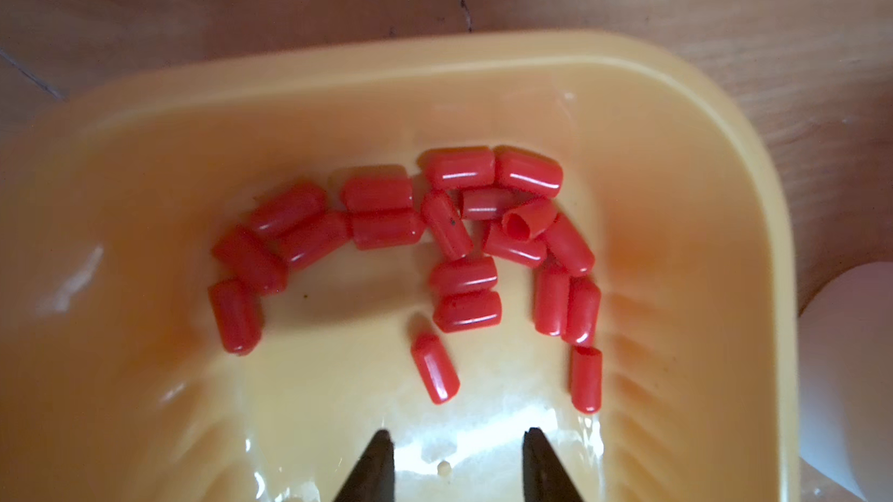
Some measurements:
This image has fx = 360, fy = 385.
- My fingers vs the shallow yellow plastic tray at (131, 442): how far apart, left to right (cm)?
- Left by 8.2 cm
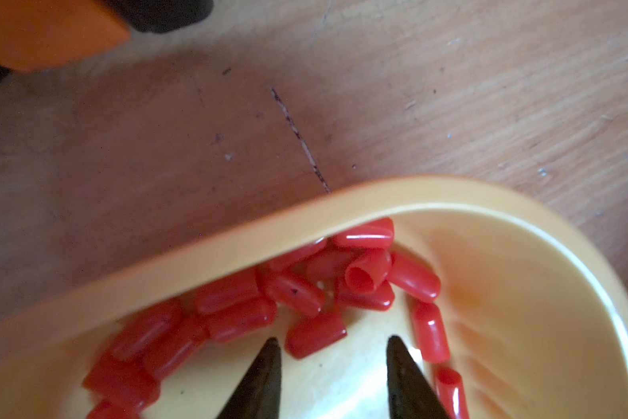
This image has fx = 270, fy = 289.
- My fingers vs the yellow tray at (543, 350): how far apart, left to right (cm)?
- Right by 6.0 cm
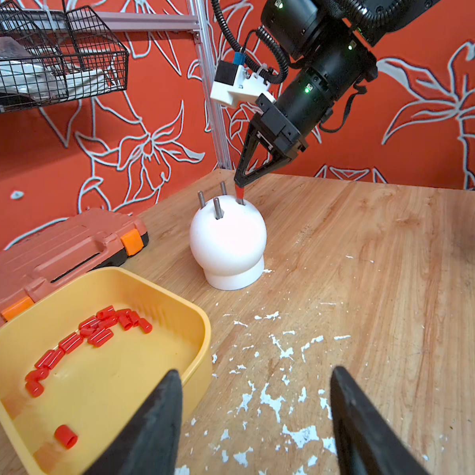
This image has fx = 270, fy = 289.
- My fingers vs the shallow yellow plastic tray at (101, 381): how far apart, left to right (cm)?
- Left by 17.4 cm
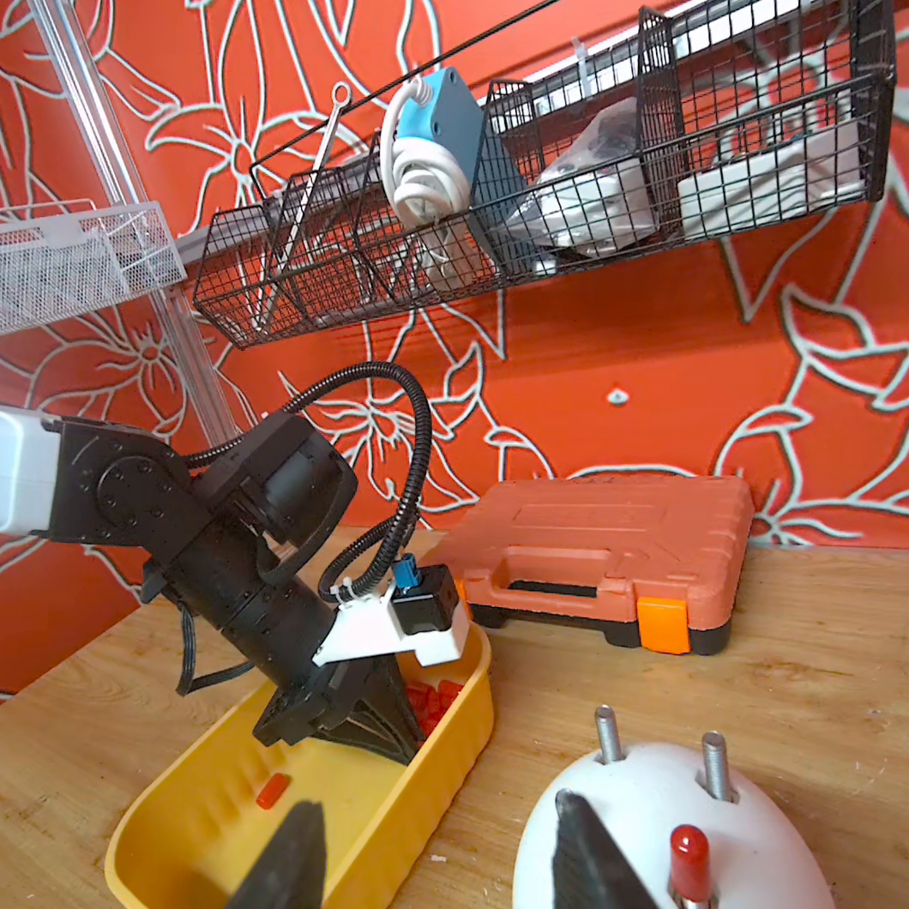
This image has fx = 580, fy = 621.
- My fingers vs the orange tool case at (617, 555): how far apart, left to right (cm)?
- Right by 13.9 cm
